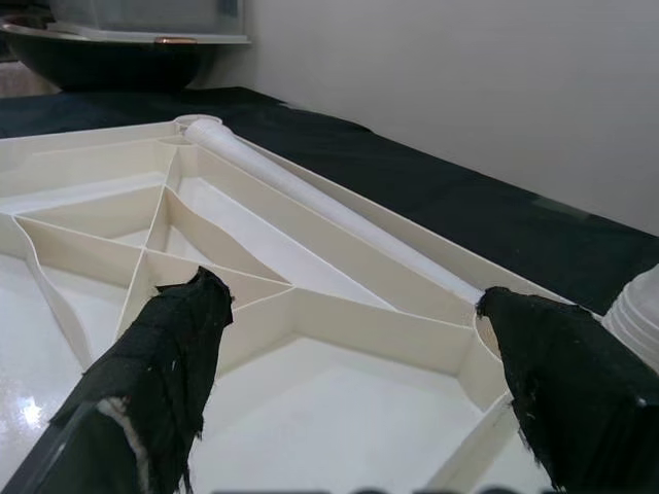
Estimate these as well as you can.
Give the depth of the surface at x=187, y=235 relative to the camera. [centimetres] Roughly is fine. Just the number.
32
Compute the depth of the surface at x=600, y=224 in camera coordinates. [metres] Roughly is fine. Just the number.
0.44
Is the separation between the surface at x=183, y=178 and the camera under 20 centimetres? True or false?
False.
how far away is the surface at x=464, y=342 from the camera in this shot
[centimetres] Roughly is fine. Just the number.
21
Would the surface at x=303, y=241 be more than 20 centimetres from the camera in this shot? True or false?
True.
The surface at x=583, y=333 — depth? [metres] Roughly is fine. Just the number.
0.07
